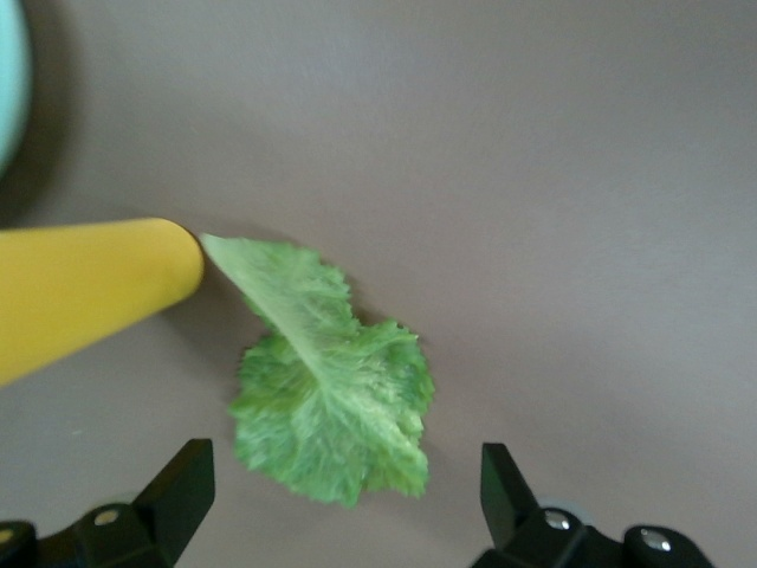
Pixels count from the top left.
Prompt: So is the lettuce leaf at <329, 407> closer to the fingertips, or the yellow mustard bottle at <77, 283>? Tell me briefly.
Response: The lettuce leaf sits closer.

